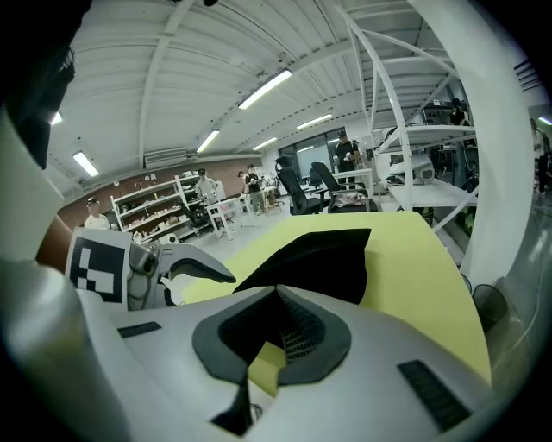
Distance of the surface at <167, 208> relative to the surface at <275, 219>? about 10.9 feet
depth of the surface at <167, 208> about 10.9 feet
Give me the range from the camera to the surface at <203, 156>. about 13.5 feet
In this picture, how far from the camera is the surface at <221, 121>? about 9.0 feet
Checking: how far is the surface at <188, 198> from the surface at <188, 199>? about 0.1 feet
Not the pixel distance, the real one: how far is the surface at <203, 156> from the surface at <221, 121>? about 6.1 feet
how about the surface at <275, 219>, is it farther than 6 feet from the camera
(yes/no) yes
